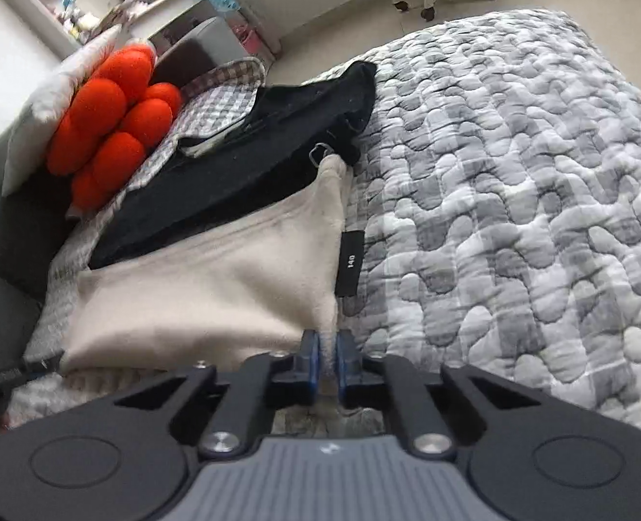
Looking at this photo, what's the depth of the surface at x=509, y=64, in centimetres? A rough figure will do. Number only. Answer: 22
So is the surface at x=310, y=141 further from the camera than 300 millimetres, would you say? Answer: no
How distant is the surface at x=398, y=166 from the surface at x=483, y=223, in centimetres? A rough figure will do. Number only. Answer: 7
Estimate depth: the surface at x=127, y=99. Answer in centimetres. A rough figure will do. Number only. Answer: 63
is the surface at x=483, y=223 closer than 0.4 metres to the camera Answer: yes
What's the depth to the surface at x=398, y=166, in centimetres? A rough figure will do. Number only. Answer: 21
